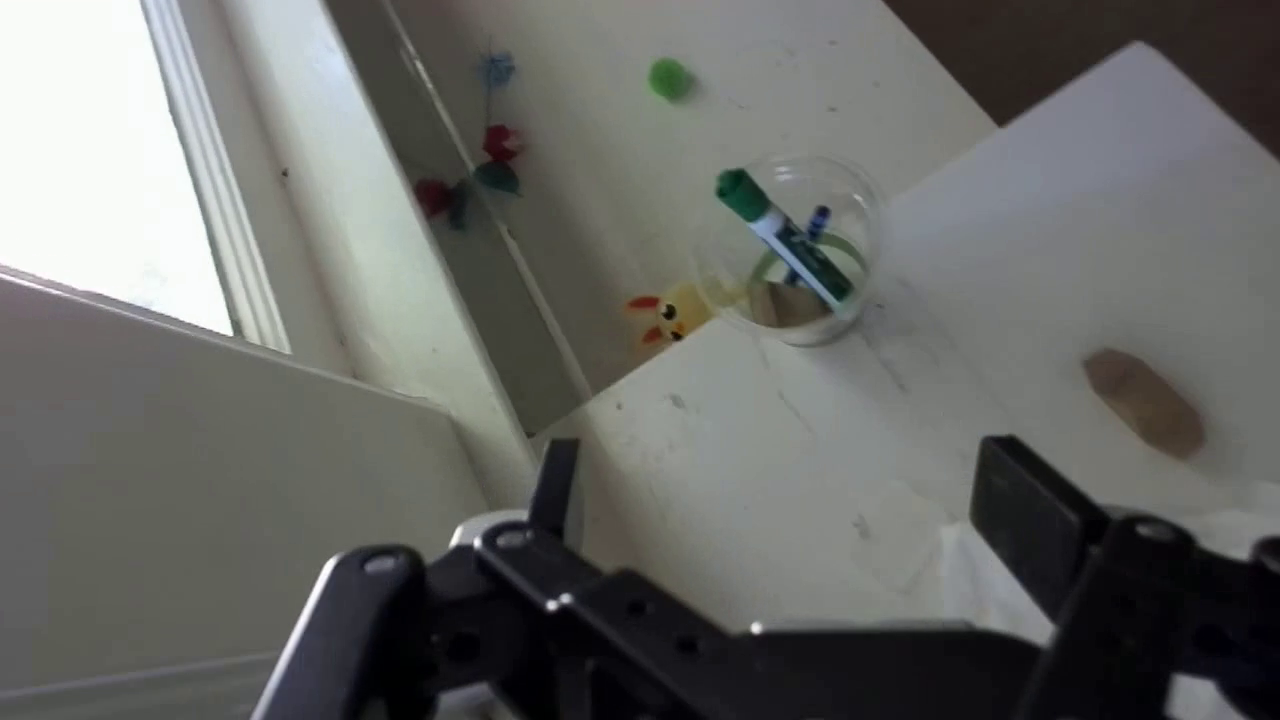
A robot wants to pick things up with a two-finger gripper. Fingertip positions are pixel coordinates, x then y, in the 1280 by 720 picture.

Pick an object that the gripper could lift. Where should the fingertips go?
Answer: [[1098, 428], [1180, 377]]

